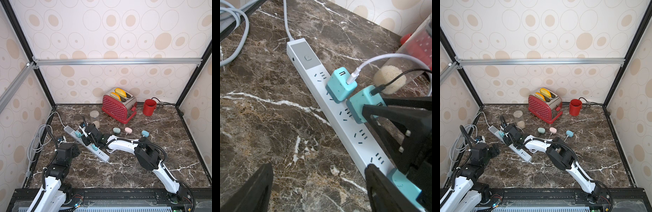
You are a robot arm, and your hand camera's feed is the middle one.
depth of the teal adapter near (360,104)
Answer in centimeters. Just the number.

17.8

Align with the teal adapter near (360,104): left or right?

right

